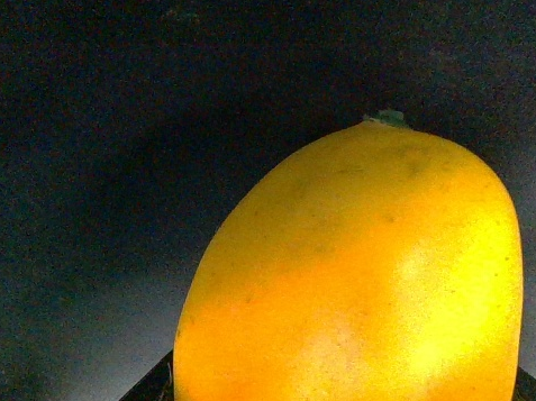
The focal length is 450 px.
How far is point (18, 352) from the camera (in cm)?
13.5
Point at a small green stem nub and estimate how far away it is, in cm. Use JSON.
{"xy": [389, 119], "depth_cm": 9.1}
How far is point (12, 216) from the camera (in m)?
0.126
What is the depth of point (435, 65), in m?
0.095
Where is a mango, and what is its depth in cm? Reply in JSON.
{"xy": [350, 333], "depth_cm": 6.4}
